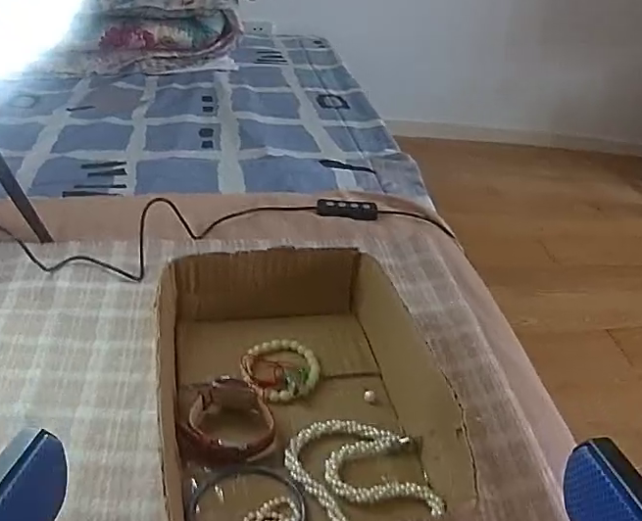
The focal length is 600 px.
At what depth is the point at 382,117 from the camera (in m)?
1.840

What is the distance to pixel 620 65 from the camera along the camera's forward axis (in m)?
1.819

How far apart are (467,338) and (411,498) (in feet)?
0.569

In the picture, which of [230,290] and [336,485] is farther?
[230,290]

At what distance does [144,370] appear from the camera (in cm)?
44.6

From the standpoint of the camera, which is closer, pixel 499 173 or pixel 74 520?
pixel 74 520

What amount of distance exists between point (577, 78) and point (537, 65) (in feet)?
0.542

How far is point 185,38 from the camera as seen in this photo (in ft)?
3.833

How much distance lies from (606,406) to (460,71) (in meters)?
1.208

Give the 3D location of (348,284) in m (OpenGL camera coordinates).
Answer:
(0.023, -0.020, -0.513)

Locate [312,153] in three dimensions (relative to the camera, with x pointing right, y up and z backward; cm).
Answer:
(-1.3, 16.0, -89.3)

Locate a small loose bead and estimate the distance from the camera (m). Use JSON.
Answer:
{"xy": [370, 395], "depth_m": 0.435}

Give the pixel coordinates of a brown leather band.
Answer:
(227,418)

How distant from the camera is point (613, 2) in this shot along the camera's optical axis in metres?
1.697

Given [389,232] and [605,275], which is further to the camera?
[605,275]

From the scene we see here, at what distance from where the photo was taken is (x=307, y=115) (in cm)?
104.3

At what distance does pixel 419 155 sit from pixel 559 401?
3.302 feet

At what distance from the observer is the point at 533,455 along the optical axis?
38.5 cm

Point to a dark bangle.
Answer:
(241, 498)

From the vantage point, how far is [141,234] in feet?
2.010

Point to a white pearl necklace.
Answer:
(327, 474)
